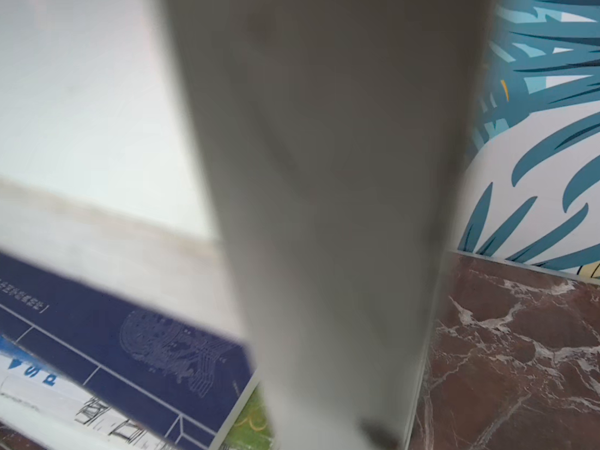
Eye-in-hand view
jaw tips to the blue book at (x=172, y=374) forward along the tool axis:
5.9 centimetres
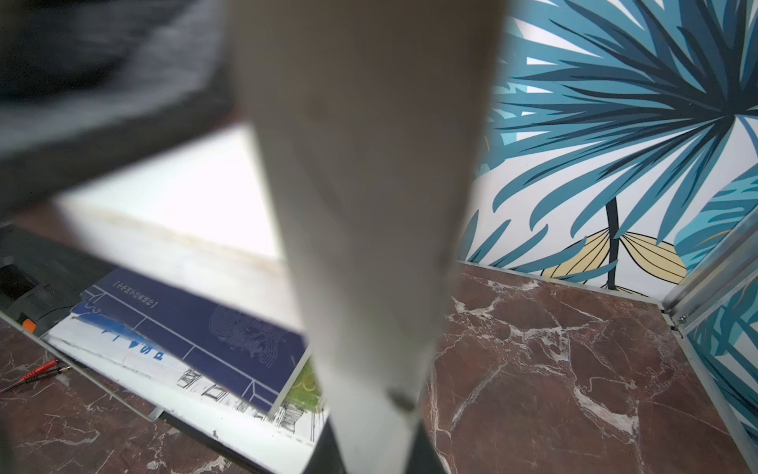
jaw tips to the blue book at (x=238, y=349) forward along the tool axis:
6.0 centimetres
